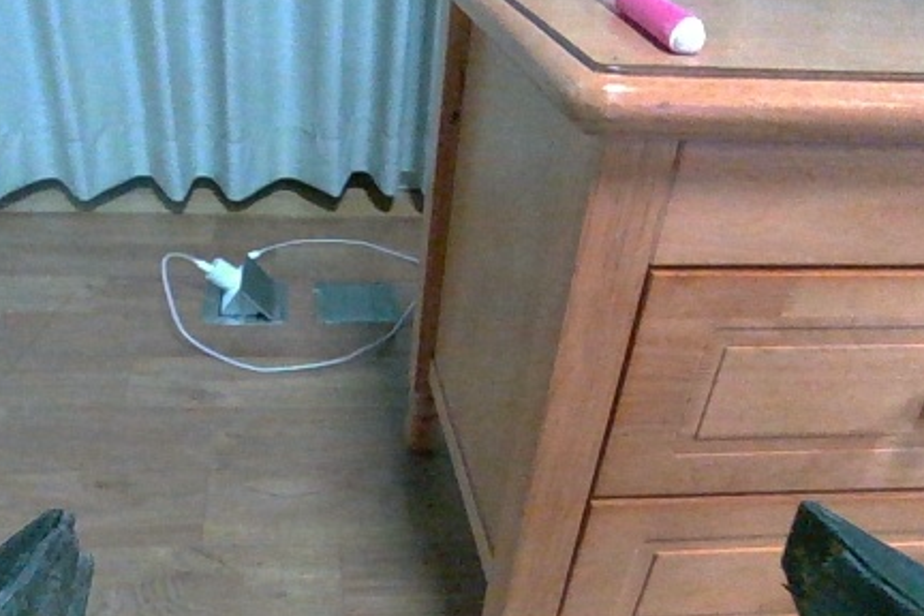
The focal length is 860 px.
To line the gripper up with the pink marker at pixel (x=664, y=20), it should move 14cm to the right and 1cm up.
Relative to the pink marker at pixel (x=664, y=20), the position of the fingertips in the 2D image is lower.
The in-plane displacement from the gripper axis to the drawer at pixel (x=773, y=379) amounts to 23cm to the right and 17cm down.
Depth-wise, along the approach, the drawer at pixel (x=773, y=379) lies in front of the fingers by 32cm.
